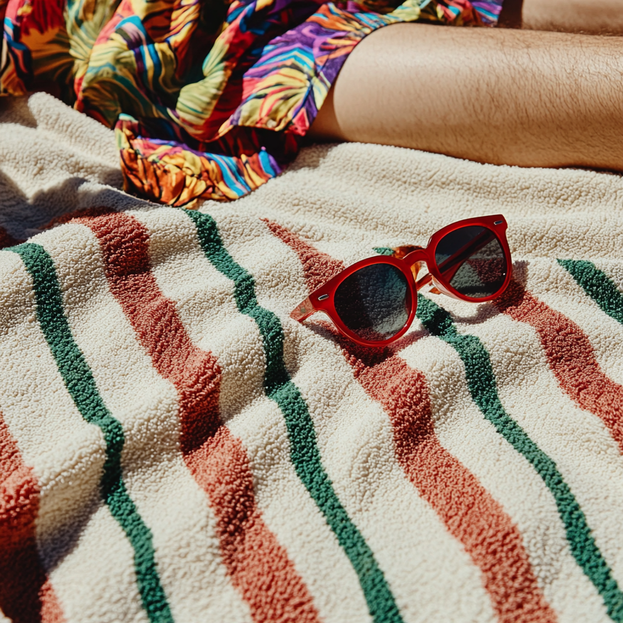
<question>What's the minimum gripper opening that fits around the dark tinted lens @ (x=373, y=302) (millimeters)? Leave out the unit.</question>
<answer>47</answer>
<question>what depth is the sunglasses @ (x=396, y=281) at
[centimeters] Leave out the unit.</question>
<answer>52.2</answer>
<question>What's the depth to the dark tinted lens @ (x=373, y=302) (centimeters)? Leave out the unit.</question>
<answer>51.4</answer>
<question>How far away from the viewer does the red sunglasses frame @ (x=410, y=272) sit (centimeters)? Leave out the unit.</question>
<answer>52.3</answer>
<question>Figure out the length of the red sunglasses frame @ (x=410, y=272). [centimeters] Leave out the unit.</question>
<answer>14.2</answer>
